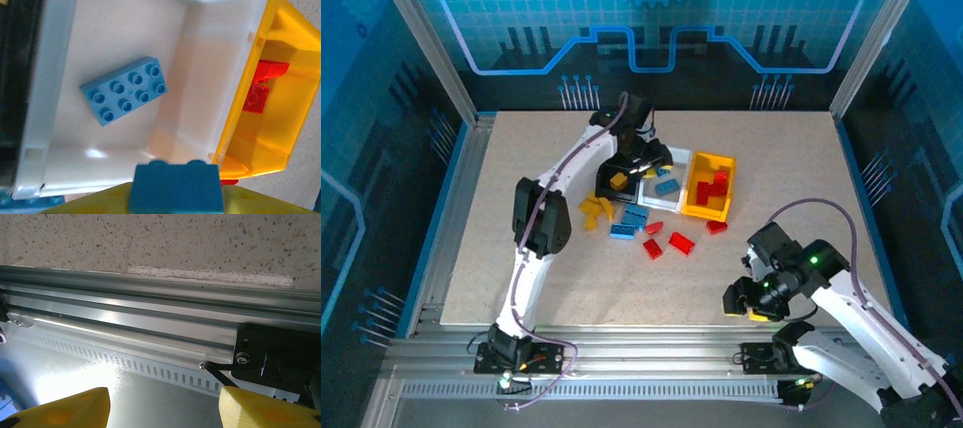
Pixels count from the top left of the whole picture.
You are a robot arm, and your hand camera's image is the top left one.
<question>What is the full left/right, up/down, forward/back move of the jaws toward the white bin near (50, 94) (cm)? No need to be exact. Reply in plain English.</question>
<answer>6 centimetres to the left, 4 centimetres up and 2 centimetres forward.</answer>
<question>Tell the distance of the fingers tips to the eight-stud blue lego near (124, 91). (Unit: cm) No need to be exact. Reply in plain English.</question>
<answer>Approximately 10 centimetres.</answer>
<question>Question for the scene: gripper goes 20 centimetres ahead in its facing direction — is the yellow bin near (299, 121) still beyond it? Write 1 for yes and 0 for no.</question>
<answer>0</answer>
